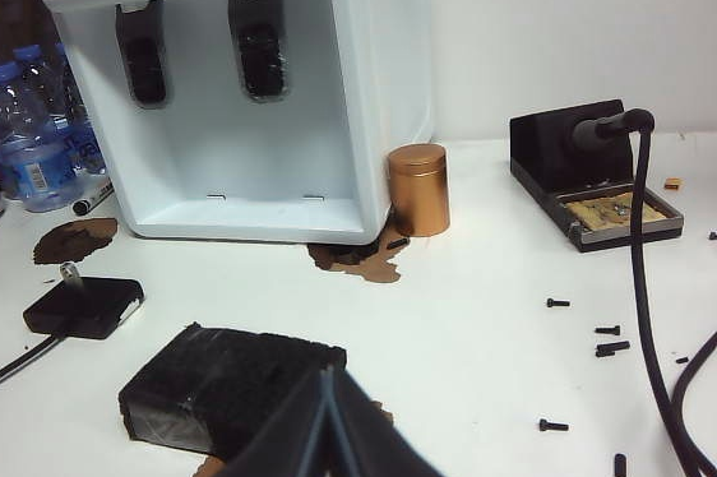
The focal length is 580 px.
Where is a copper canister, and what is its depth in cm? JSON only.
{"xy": [417, 176], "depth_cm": 44.8}
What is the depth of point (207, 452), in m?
0.301
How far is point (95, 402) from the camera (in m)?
0.360
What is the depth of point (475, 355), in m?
0.345
